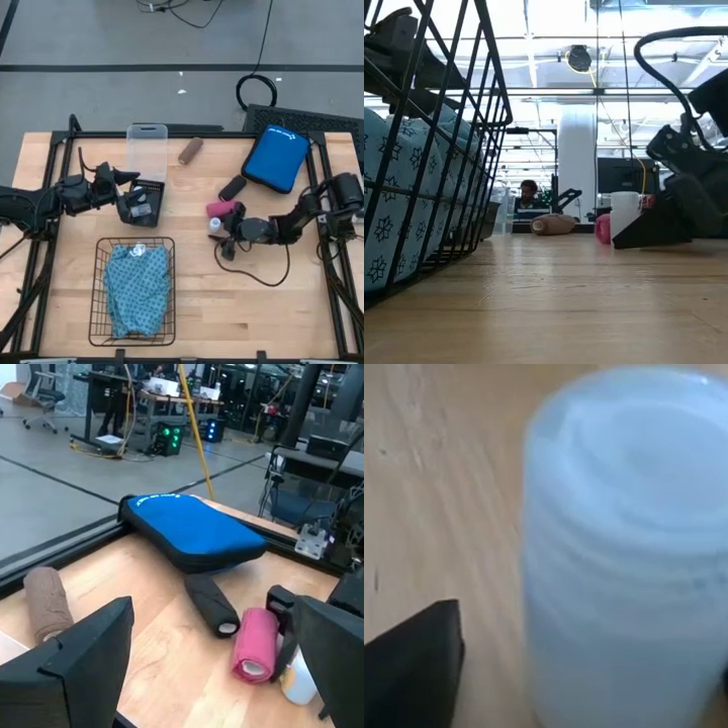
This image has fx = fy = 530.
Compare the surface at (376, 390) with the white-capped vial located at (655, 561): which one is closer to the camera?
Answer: the white-capped vial located at (655, 561)
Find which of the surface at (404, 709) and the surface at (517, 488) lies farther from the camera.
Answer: the surface at (517, 488)
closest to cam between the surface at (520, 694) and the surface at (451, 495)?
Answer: the surface at (520, 694)
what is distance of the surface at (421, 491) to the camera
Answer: 13.1 centimetres
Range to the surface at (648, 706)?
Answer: 8.1 centimetres
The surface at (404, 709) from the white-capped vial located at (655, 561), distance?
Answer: 4.0 centimetres
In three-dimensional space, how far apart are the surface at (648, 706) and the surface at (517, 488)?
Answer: 6.8 centimetres
